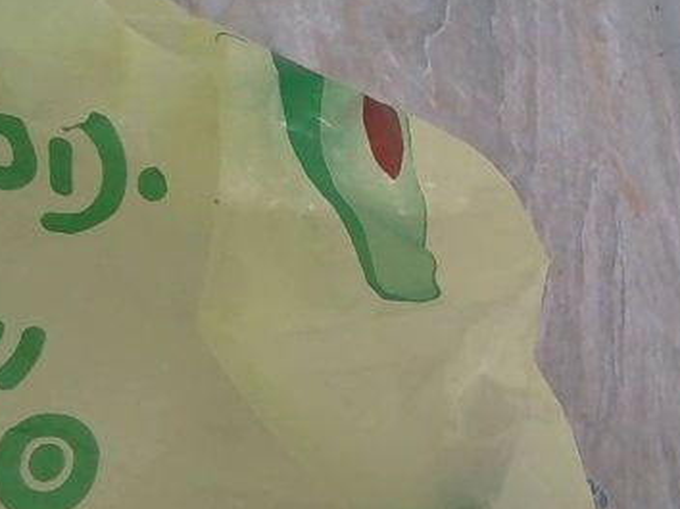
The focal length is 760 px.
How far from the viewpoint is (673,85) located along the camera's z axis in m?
0.682

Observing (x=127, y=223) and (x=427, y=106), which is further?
(x=427, y=106)

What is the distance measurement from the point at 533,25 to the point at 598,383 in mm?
248

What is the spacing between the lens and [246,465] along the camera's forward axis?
0.757ft

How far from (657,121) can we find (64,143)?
1.804 feet

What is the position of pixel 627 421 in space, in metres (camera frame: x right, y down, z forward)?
(0.185, 0.108, 0.467)

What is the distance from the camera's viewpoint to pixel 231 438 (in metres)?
0.229

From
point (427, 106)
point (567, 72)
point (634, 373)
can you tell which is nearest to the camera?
point (427, 106)

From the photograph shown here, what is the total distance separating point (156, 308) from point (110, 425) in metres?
0.035

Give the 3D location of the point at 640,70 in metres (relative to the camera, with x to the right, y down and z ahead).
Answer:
(0.263, -0.162, 0.632)

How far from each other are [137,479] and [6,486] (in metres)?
0.033

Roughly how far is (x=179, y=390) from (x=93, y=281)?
39 mm

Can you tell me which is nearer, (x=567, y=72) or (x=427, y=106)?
(x=427, y=106)

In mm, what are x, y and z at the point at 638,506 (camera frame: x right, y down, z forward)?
(187, 158, 453)

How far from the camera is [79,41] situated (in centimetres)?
22.0

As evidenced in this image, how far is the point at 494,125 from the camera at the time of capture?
447 mm

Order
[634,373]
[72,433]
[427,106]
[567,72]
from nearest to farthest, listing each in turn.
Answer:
[72,433] → [427,106] → [634,373] → [567,72]

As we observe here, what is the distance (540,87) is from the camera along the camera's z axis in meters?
0.498

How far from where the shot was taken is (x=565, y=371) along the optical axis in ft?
1.416

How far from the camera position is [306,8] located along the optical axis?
1.176 ft

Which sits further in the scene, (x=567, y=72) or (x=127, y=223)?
(x=567, y=72)

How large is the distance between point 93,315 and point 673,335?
1.521 feet

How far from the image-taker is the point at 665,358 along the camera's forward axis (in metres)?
0.527
